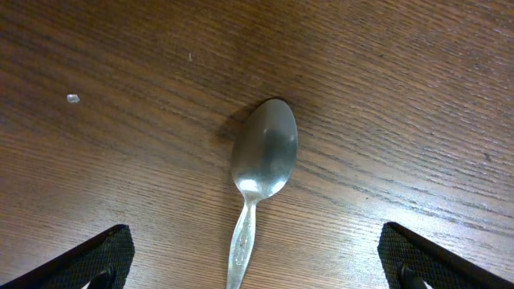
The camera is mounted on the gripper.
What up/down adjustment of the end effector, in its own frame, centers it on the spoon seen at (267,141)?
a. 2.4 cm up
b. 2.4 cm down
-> a.
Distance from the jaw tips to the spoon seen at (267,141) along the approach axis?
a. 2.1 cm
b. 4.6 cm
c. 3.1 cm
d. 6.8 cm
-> c.
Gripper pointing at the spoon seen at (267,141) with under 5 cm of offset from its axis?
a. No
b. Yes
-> b.
